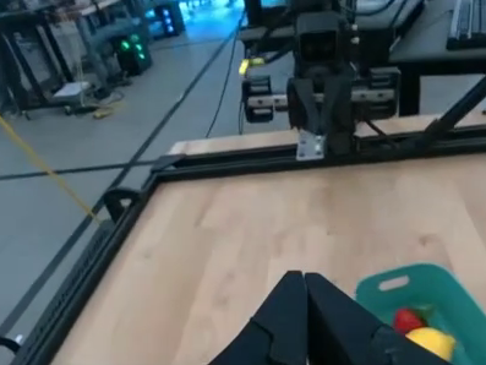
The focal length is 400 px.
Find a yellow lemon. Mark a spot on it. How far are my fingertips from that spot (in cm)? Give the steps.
Where the fingertips would meet: pixel (308, 293), depth ≈ 11.0 cm
Yellow lemon: pixel (430, 334), depth ≈ 37.5 cm
Forward = object depth - fingertip depth = 37.5 - 11.0 = 26.5 cm
Right of the fingertips ≈ 14.1 cm
Down from the fingertips ≈ 8.6 cm
Total distance = √(forward² + right² + down²) = √(26.5² + 14.1² + 8.6²) = 31.2 cm
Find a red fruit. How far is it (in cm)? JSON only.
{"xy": [408, 320], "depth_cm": 40.1}
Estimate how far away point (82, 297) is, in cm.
54.9
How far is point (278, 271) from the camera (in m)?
0.54
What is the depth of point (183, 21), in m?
5.81
